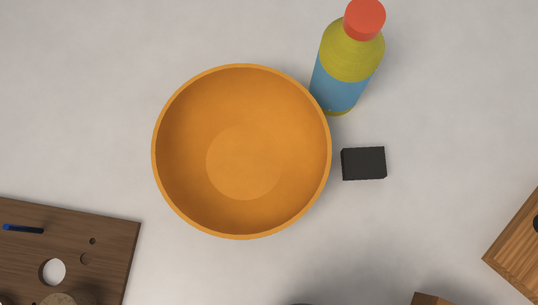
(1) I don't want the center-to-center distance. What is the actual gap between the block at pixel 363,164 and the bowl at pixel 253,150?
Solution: 3 centimeters
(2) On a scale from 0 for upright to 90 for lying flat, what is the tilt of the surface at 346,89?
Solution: 0 deg
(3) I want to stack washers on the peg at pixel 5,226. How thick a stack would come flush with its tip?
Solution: 6 centimeters
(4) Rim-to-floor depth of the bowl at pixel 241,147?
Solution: 6 centimeters
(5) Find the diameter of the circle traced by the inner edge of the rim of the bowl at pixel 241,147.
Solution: 15 centimeters
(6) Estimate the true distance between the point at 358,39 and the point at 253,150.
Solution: 17 centimeters
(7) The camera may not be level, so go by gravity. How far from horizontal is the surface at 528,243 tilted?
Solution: 0 deg
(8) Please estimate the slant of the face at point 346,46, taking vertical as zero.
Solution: 23 deg
